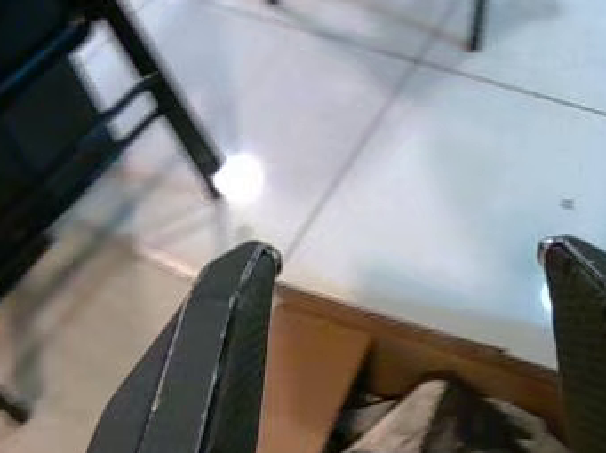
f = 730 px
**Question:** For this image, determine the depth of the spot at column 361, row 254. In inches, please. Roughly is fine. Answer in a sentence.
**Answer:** The depth of the spot at column 361, row 254 is 38 in.

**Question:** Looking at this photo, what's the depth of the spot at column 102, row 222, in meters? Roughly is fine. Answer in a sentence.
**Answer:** The spot at column 102, row 222 appears at a camera distance of 1.07 m.

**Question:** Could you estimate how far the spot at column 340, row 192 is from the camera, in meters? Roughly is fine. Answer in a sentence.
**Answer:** From the lens, the spot at column 340, row 192 is about 1.03 m away.

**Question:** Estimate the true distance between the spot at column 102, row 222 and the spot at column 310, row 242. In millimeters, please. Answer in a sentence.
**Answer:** The segment joining the spot at column 102, row 222 and the spot at column 310, row 242 has a length of 309 mm.

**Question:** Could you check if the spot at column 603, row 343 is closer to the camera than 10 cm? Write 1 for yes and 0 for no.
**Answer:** 1

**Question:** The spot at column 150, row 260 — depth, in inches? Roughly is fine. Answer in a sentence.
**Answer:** The estimated depth of the spot at column 150, row 260 from the camera is 40 in.

